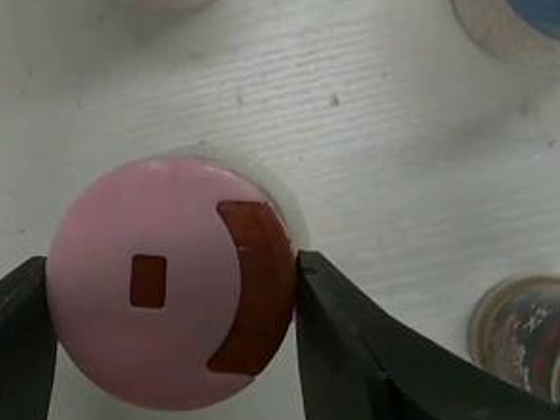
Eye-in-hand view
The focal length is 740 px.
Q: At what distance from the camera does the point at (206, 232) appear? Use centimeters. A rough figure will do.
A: It's roughly 13 cm from the lens.
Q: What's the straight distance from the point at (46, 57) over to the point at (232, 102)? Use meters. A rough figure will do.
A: ~0.06 m
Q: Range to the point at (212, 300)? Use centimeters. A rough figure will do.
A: Depth: 13 cm.
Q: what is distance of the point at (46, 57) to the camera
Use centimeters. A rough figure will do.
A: The camera is 24 cm from the point at (46, 57).
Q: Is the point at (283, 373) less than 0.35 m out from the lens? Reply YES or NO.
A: YES
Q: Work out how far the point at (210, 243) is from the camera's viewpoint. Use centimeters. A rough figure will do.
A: Around 13 cm.
